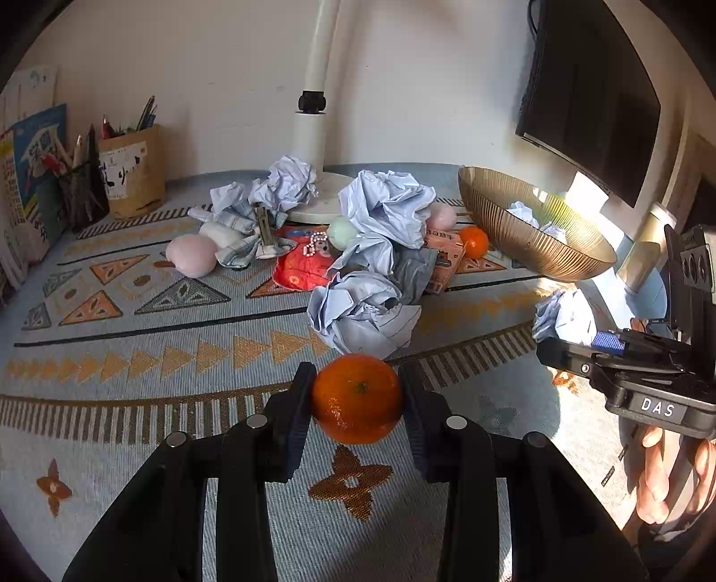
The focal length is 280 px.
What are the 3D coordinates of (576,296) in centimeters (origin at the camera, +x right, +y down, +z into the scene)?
(14.8, -0.2, 14.1)

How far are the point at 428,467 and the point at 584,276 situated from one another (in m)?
0.316

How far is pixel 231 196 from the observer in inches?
9.69

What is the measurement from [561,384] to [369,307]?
7.22 inches

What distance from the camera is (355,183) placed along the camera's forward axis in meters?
0.170

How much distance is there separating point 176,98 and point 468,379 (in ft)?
1.612

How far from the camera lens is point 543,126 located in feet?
1.142

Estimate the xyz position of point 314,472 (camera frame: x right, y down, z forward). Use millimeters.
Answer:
(-21, 89, 120)

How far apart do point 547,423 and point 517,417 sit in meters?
0.031

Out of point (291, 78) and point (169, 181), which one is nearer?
point (291, 78)

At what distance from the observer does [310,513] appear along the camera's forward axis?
0.339 feet

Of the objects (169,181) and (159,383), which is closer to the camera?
(159,383)

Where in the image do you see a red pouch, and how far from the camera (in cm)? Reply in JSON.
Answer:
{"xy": [300, 264], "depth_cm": 21.4}

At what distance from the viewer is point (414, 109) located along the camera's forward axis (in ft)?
1.265

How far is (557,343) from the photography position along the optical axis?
5.38 inches

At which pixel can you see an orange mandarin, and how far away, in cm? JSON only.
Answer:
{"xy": [357, 399], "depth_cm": 9.3}

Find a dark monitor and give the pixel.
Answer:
[591, 99]

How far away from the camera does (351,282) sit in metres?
0.159

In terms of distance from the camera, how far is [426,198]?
0.170 metres

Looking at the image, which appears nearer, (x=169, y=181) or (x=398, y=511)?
(x=398, y=511)
